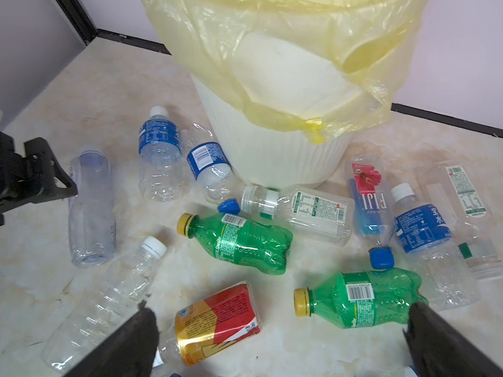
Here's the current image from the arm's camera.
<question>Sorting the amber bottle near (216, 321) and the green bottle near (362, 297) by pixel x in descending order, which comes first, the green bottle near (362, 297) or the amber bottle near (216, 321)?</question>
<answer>the green bottle</answer>
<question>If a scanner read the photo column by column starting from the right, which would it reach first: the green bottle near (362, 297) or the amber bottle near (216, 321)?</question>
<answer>the green bottle</answer>
